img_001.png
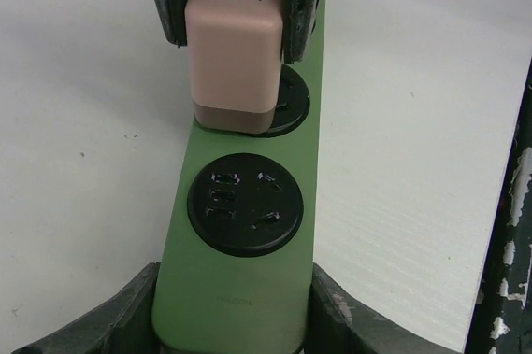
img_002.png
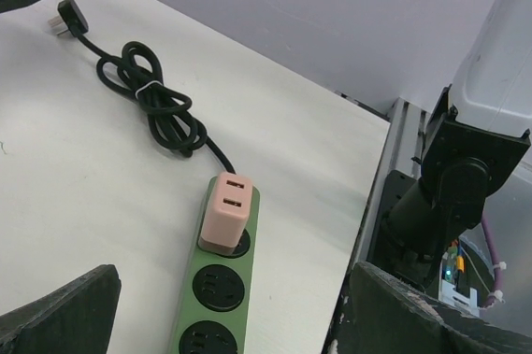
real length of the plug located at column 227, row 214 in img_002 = 57 millimetres
